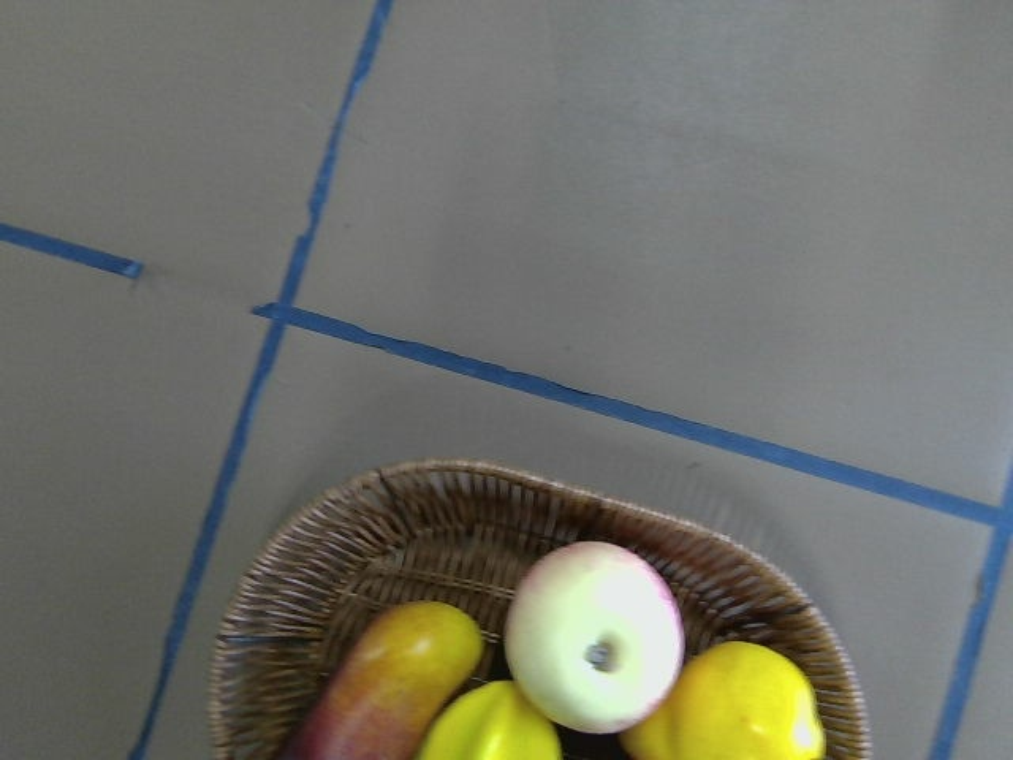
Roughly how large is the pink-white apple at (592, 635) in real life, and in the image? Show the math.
Physical span ≈ 7.7 cm
Edges: (528, 571), (659, 702)
Apparent span = √((659 − 528)² + (702 − 571)²) = 185 px
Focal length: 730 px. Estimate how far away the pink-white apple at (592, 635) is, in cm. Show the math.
Depth = focal length × physical span ÷ apparent span = 730 × 7.7 ÷ 185 = 30.4 cm
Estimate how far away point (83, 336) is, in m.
0.420
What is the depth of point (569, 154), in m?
0.404
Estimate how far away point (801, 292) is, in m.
0.389
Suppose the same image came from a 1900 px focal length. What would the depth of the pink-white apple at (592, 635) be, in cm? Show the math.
Depth = focal length × physical span ÷ apparent span = 1900 × 7.7 ÷ 185 = 79.1 cm
